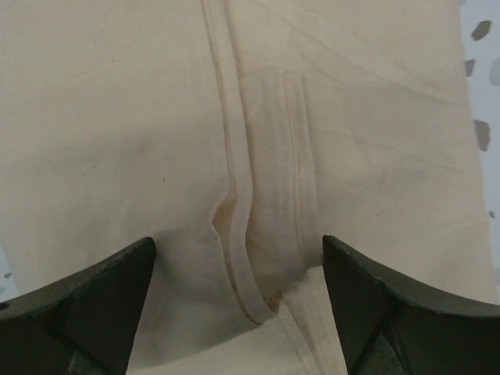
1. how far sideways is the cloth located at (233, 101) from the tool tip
left by 0.1 inches
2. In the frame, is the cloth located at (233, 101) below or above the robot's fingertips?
above
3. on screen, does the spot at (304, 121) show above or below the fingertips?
above
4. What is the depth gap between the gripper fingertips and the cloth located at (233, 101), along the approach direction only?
~2.1 inches
